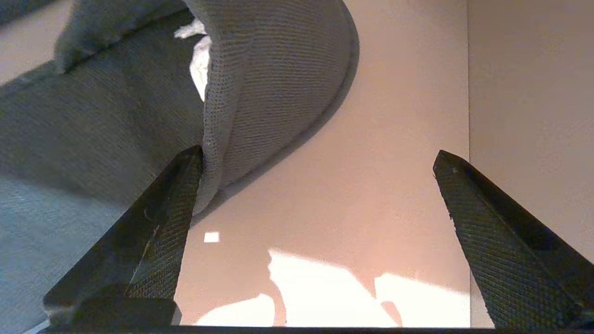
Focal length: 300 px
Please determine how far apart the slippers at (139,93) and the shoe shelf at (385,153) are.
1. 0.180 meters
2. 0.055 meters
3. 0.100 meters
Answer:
1
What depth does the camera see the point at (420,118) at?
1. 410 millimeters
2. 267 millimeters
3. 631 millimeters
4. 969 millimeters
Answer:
2
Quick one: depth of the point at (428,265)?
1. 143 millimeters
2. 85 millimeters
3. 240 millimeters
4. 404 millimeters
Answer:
3
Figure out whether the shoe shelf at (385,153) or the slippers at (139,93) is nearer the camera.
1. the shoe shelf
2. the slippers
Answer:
2
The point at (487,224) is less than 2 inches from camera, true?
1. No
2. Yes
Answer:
1
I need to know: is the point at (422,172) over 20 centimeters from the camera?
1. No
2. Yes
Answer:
2
